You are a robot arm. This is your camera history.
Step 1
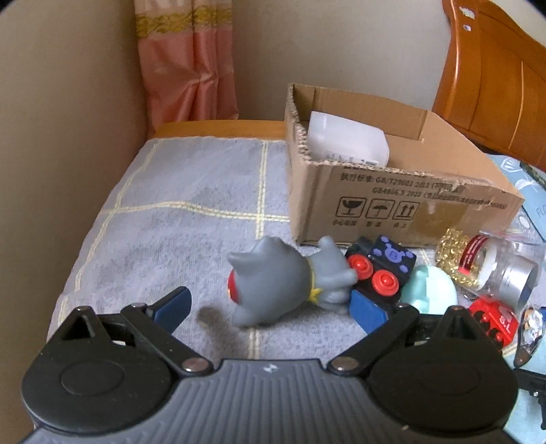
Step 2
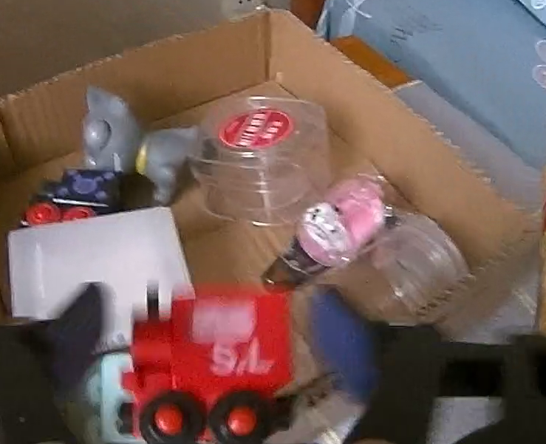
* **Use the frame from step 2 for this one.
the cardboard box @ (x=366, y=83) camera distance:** 324 millimeters
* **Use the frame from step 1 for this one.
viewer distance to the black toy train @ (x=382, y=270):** 158 millimeters
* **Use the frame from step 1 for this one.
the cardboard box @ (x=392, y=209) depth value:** 177 millimeters
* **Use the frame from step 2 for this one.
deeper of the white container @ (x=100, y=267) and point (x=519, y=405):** The white container @ (x=100, y=267)
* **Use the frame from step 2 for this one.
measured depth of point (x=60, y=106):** 332 millimeters
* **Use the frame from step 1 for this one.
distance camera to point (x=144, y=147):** 307 millimeters
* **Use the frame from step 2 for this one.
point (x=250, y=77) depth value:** 409 millimeters
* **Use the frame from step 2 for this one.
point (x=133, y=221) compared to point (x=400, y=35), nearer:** Point (x=133, y=221)
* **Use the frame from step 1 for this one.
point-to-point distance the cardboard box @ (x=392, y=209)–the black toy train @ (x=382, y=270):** 50 millimeters
